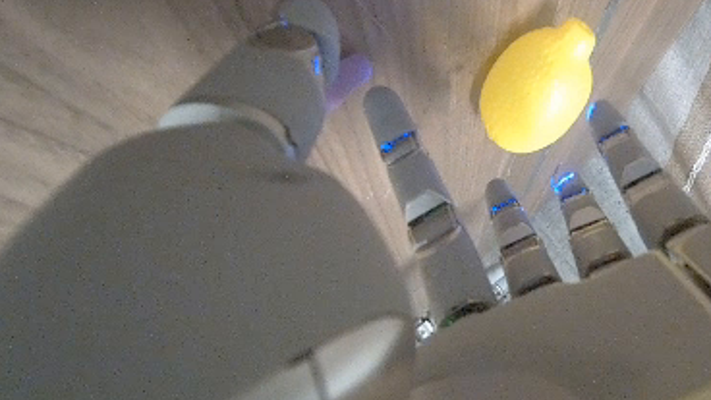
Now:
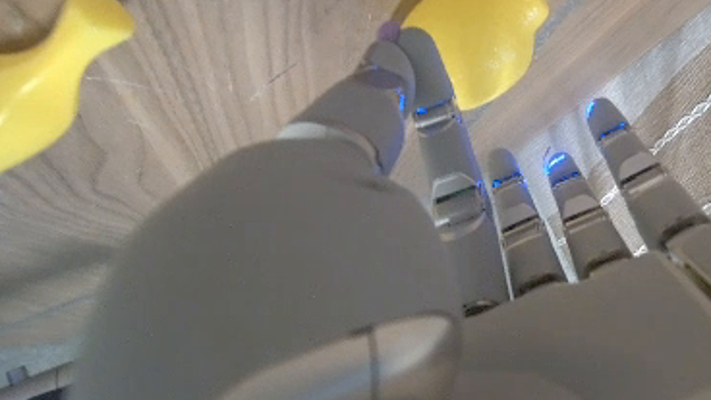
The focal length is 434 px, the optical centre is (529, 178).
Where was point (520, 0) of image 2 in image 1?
[569, 41]
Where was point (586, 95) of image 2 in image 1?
[646, 74]
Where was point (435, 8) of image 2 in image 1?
[498, 75]
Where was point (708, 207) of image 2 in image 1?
out of view
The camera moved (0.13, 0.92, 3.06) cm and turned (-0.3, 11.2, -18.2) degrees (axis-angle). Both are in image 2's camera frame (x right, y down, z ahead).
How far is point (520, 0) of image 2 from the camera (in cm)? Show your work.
In image 1: (569, 41)
Lens distortion: small, but non-square pixels can throw off triangulation
Depth: about 19.8 cm
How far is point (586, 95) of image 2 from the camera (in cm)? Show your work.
In image 1: (646, 74)
Lens distortion: small, but non-square pixels can throw off triangulation
Depth: about 64.7 cm
